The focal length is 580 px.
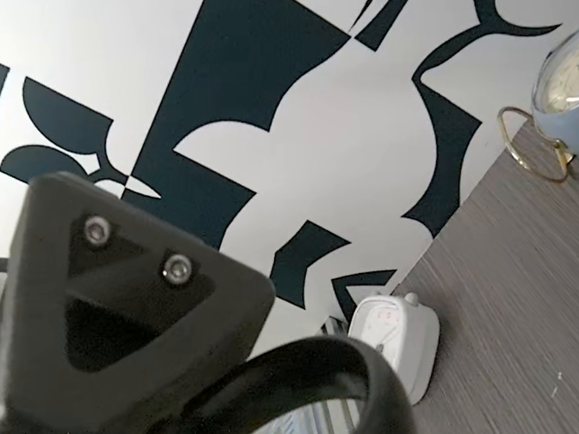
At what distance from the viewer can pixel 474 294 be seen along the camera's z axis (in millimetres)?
520

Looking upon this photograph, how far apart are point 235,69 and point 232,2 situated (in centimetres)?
5.4

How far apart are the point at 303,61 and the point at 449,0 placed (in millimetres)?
136

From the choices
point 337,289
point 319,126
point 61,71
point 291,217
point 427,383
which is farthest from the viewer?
point 337,289

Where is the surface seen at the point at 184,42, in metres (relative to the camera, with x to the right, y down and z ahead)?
(-0.101, -0.146, 0.560)

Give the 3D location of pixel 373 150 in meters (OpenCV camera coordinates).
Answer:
(0.082, -0.059, 0.639)

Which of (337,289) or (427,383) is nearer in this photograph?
(427,383)

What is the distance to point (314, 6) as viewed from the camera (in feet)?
1.866

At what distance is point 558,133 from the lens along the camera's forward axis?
1.500 ft

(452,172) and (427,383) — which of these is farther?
(452,172)

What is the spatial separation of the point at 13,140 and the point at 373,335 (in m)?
0.398

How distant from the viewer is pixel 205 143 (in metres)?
0.604

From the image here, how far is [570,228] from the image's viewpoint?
46.3cm

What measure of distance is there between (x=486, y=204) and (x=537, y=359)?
16.6 cm

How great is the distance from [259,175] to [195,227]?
0.089 meters

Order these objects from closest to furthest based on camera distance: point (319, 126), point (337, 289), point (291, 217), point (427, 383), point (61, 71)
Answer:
point (427, 383), point (61, 71), point (319, 126), point (291, 217), point (337, 289)

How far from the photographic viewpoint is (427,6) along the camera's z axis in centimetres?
58.6

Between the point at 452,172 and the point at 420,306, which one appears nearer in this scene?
the point at 420,306

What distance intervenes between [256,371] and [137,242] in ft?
0.130

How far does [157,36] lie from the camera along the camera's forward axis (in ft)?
1.815

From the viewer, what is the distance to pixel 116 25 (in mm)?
543

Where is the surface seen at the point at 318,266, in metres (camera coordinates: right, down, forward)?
(0.029, 0.059, 0.691)

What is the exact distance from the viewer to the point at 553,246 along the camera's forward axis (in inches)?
18.47
